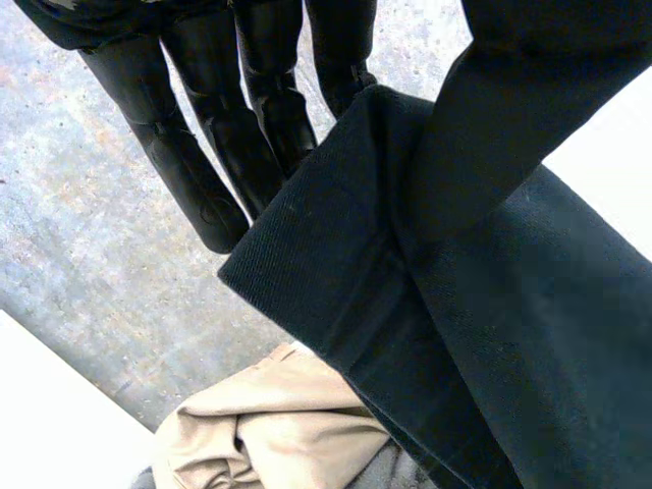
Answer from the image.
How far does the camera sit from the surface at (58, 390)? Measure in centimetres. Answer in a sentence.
The camera sees the surface at (58, 390) at a depth of 56.9 cm.
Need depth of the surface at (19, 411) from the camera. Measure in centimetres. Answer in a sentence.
Measured from the camera, the surface at (19, 411) is 52.0 cm away.
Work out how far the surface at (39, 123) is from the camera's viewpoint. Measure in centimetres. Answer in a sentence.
Relative to the camera, the surface at (39, 123) sits at a depth of 52.7 cm.
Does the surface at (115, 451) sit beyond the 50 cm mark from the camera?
yes
